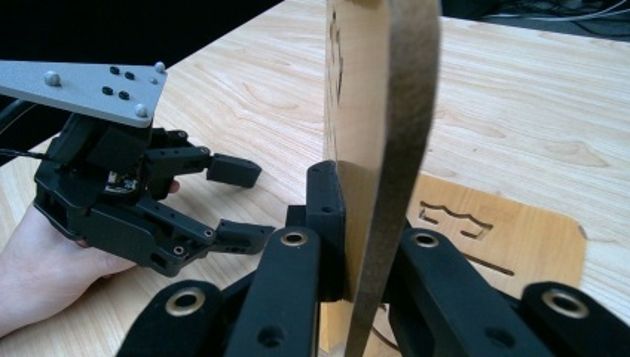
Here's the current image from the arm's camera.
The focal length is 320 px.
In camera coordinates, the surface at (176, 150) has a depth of 23.3 centimeters.
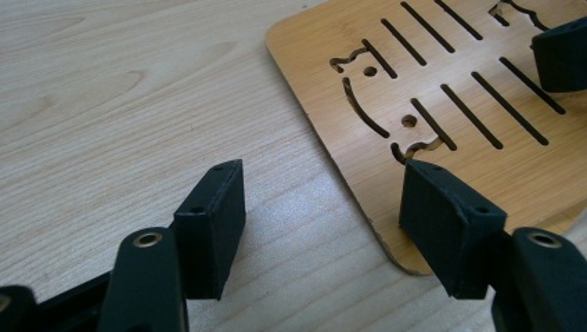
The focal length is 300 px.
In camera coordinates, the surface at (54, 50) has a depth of 15.9 centimeters.
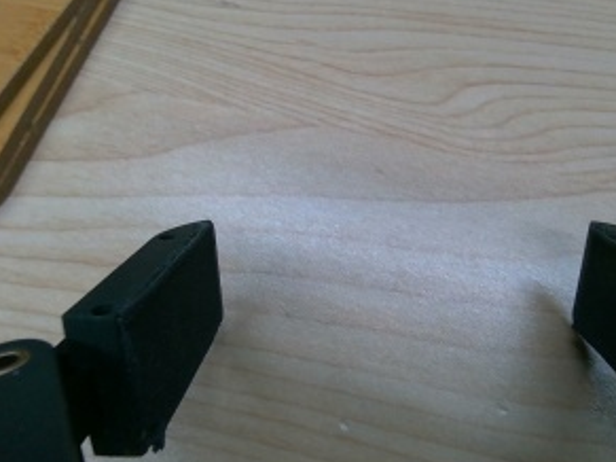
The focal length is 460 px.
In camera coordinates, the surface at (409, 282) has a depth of 10.7 centimeters.
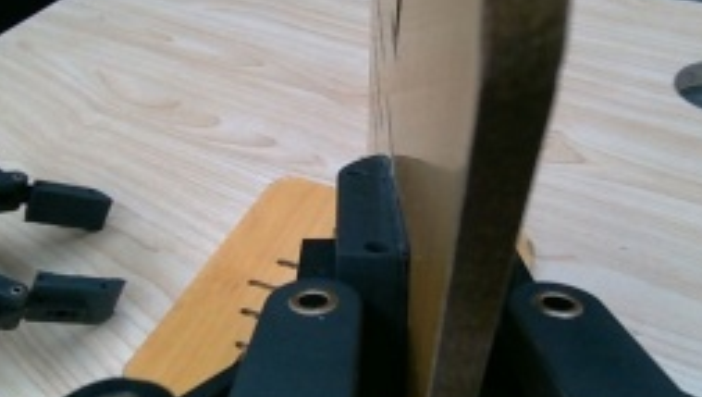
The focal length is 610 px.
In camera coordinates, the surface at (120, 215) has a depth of 34.3 centimeters.
